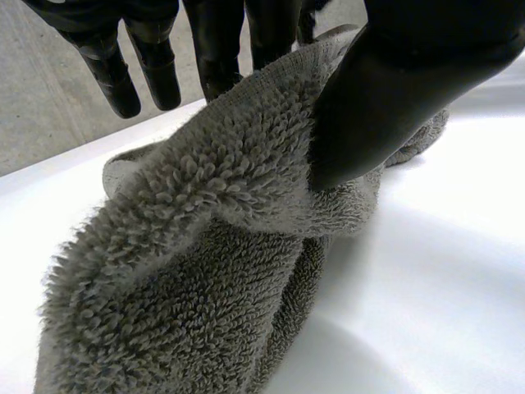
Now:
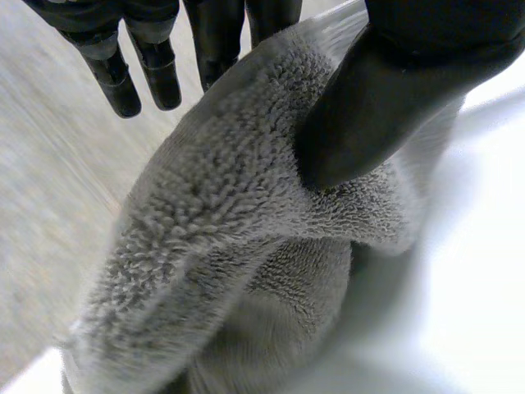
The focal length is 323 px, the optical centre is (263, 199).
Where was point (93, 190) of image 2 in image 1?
[32, 57]
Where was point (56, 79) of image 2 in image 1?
out of view
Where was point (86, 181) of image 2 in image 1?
[27, 45]
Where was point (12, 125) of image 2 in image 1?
out of view
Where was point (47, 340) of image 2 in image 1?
out of view
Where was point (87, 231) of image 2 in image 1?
[16, 96]
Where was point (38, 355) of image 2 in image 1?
out of view
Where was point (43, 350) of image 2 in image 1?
out of view
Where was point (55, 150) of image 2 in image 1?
out of view
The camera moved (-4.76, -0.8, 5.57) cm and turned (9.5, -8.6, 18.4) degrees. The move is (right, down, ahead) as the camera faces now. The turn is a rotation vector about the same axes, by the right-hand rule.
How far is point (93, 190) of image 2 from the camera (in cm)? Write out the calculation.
Match in image 1: (32, 57)
Lens distortion: small
Without the rotation = (32, 57) rotated by (-9.5, 8.6, -18.4) degrees = (85, 187)
Parallax in x = 85 - 93 = -8 px, too small to triangulate
Estimated depth ~ 60.2 cm
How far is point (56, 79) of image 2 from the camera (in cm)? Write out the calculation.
Match in image 1: out of view, so can't triangulate
Estimated depth ~ 58.6 cm
